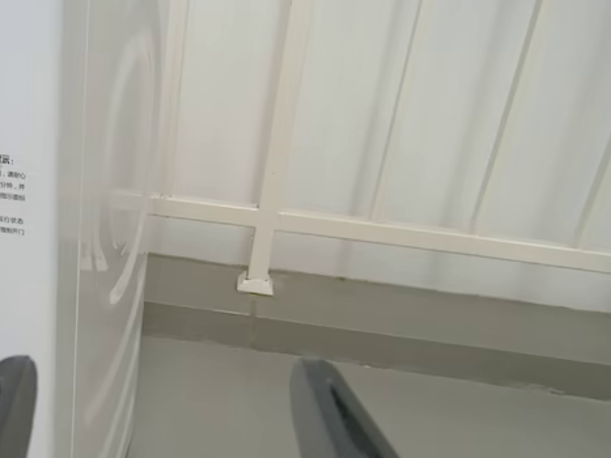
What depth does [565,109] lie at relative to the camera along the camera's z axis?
1398mm

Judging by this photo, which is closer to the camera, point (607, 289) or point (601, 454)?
point (601, 454)

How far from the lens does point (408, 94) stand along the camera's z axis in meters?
1.34

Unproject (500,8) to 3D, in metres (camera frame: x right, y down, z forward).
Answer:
(0.337, -0.390, 1.341)

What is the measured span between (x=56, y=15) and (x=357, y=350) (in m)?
1.03

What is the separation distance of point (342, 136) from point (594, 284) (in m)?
0.64

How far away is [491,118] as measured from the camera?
1.39 m

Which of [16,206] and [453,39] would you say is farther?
[453,39]

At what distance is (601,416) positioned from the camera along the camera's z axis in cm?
124.8

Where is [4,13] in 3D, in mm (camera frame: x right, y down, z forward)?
(-151, -111, 316)

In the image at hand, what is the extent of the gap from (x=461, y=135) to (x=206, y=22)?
1.766 ft

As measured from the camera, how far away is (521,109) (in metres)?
1.30

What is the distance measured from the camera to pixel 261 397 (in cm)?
108.6

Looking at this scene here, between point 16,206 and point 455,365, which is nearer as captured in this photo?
point 16,206

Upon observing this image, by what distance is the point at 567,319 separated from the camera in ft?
4.86

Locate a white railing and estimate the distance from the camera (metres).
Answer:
[301, 63], 1.216 metres

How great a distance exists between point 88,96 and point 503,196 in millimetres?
1170

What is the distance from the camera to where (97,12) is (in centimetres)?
38.0
